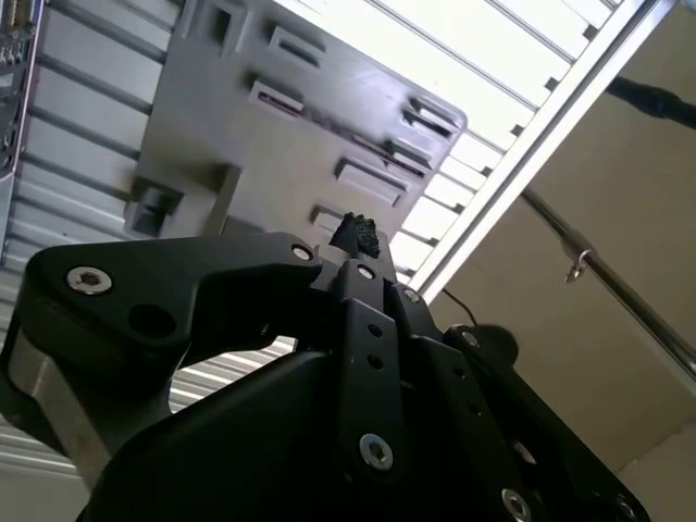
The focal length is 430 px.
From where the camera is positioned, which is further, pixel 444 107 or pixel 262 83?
pixel 444 107

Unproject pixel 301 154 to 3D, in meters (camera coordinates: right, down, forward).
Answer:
(-0.035, -0.082, 0.337)

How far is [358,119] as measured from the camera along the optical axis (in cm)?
32.4

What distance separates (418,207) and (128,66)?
0.247 metres

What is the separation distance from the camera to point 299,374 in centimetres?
8.1

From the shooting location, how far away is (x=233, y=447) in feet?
0.201

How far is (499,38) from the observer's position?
0.307 m

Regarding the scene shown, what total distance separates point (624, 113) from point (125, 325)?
1.437 m

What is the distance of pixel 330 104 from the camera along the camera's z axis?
1.040 ft

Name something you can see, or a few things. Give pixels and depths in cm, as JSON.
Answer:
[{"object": "tray", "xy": [273, 152], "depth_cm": 33.5}]

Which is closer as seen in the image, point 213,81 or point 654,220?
point 213,81

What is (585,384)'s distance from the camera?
187.7 cm

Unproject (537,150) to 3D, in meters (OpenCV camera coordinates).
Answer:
(0.159, -0.091, 0.356)

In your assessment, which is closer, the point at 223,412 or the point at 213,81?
the point at 223,412

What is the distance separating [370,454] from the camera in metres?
0.062

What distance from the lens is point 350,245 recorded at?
144 millimetres

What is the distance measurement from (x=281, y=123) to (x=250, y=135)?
2.5cm

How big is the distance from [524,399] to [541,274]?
5.026ft
